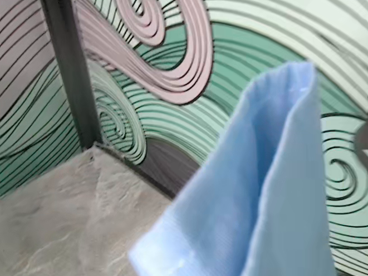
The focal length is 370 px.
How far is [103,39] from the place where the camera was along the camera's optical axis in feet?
1.942

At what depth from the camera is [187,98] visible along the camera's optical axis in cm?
50.9

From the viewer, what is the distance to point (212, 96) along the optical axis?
471 mm

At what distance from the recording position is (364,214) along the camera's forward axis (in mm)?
366

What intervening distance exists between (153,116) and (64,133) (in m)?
0.203

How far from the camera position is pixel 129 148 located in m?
0.677

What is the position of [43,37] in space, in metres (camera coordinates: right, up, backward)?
(-0.191, 0.128, -0.626)

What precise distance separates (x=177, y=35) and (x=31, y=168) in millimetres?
367

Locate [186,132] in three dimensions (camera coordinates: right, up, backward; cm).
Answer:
(0.9, 0.4, -54.2)

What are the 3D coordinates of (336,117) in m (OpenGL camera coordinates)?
(0.149, 0.019, -0.350)

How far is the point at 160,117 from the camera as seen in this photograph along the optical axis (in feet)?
1.875

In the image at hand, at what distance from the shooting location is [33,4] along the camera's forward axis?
59.9cm

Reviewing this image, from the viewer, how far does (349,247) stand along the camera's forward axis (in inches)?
15.63

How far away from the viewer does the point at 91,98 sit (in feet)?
2.263
